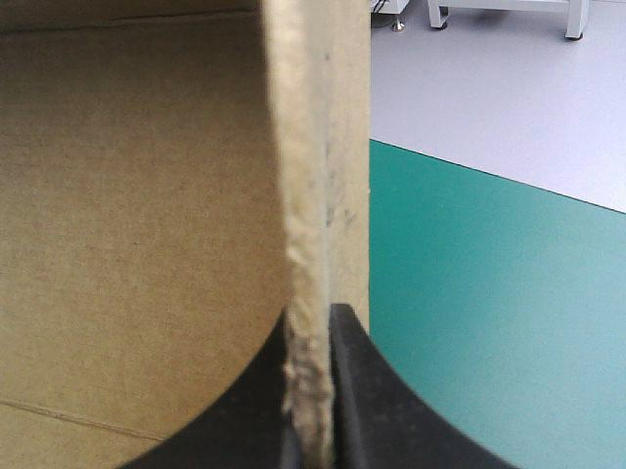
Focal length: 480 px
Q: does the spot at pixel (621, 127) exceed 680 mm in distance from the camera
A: Yes
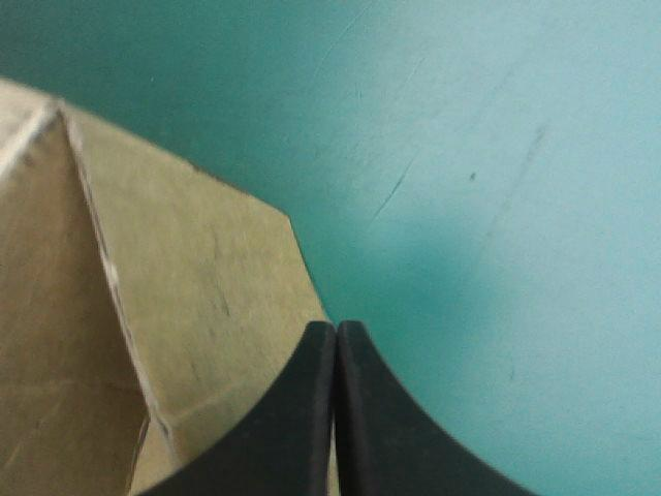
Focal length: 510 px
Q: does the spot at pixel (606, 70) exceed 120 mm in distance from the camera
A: Yes
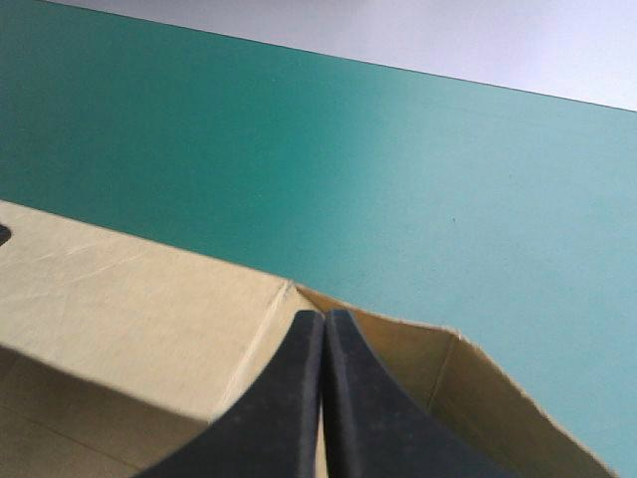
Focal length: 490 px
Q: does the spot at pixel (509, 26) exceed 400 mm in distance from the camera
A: Yes
